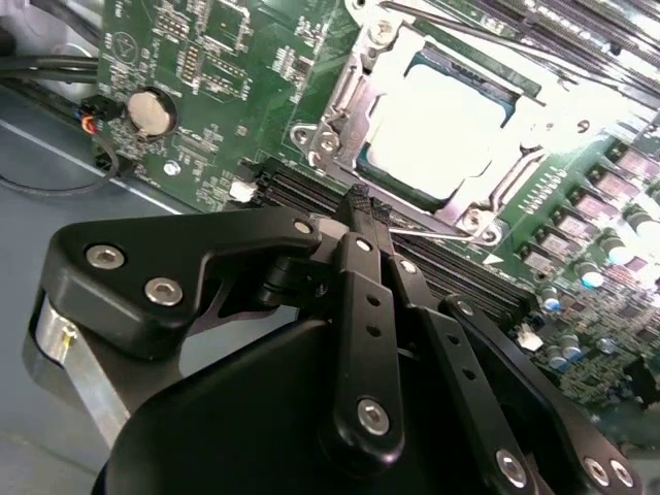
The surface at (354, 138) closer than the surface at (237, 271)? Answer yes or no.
no
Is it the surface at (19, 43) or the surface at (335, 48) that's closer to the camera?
the surface at (335, 48)
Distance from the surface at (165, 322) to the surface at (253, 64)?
~0.131 metres
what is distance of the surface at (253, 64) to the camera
~0.166 metres
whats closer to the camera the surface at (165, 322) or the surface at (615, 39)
the surface at (165, 322)
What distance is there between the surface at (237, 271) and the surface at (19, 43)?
~0.198 metres
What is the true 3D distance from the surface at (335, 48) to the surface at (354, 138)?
~0.034 metres
